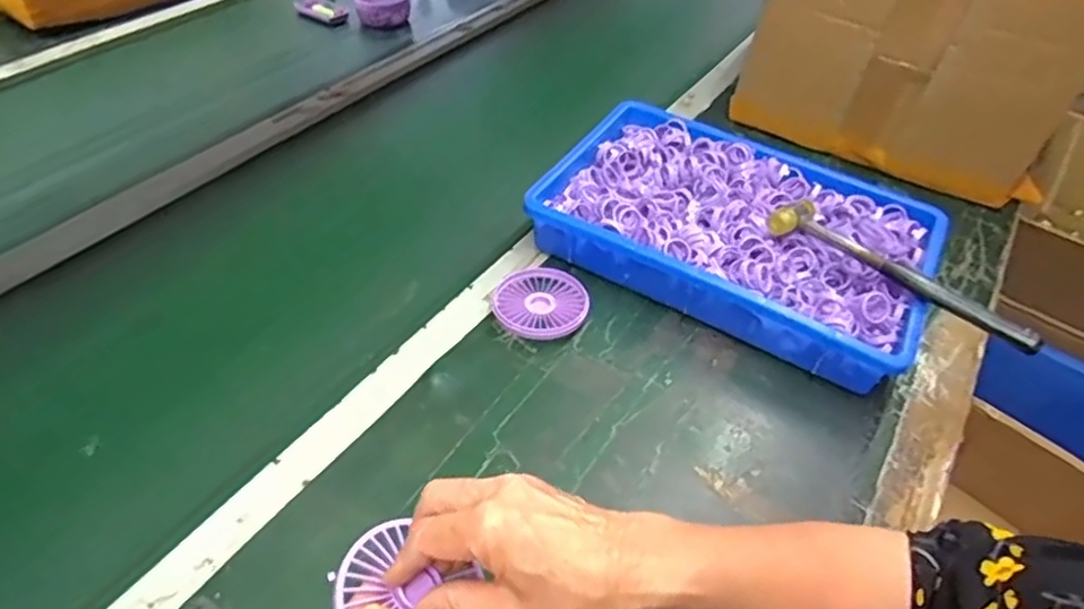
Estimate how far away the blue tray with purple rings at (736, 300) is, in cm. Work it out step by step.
Endpoints: (534, 183), (923, 334)
True size ≈ 42.1 cm
Size in the image = √((923 - 534)² + (334 - 183)²) = 417 px
Focal length ≈ 660 px
Distance = focal length · true size / size in the image = 660 · 42.1 / 417 = 66.6 cm
